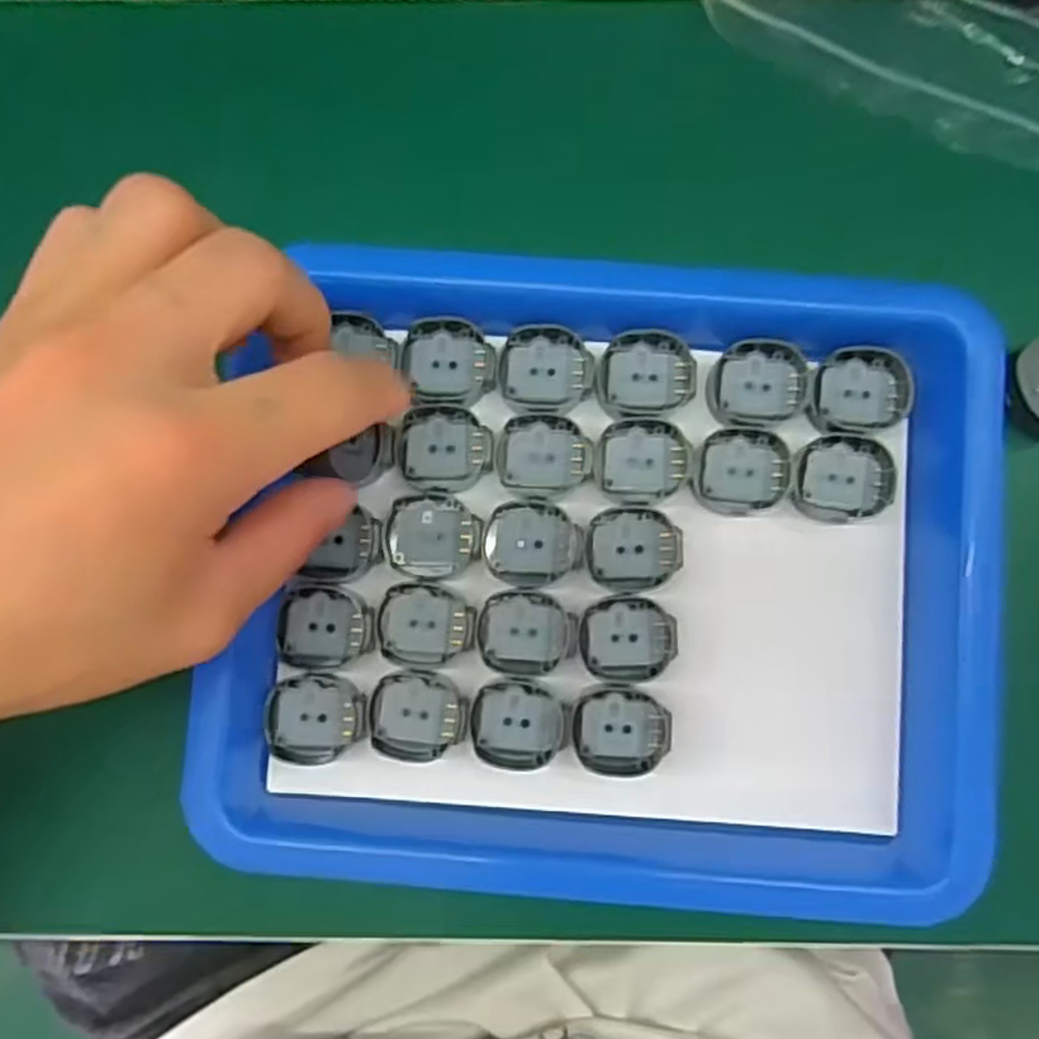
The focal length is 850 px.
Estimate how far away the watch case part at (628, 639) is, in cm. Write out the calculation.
Opposite edges: (579, 639), (676, 639)
Physical size ≈ 2.8 cm
Size in the image = 676 − 579 = 97 px
Distance from the camera = focal length × physical size ÷ size in the image = 850 × 2.8 ÷ 97 = 24.5 cm
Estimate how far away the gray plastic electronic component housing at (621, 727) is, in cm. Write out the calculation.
Opposite edges: (572, 732), (671, 732)
Physical size ≈ 2.8 cm
Size in the image = 671 − 572 = 99 px
Distance from the camera = focal length × physical size ÷ size in the image = 850 × 2.8 ÷ 99 = 24.0 cm
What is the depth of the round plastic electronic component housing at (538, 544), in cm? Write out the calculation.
Opposite edges: (483, 544), (581, 544)
Physical size ≈ 2.8 cm
Size in the image = 581 − 483 = 98 px
Distance from the camera = focal length × physical size ÷ size in the image = 850 × 2.8 ÷ 98 = 24.3 cm
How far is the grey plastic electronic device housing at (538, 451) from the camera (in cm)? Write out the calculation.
Opposite edges: (496, 456), (591, 456)
Physical size ≈ 2.8 cm
Size in the image = 591 − 496 = 95 px
Distance from the camera = focal length × physical size ÷ size in the image = 850 × 2.8 ÷ 95 = 25.1 cm
